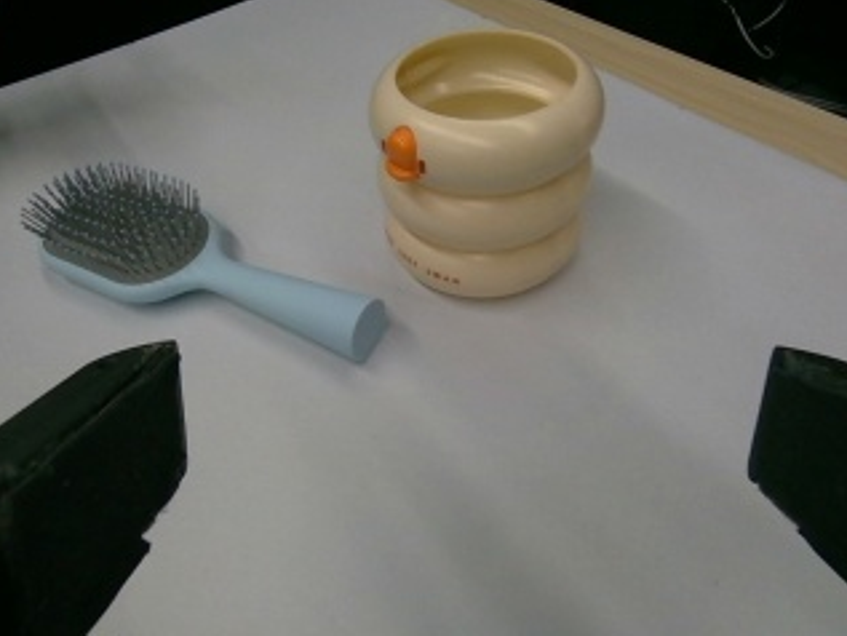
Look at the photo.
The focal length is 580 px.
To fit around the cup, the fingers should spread 94 mm.
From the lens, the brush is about 305 mm away.
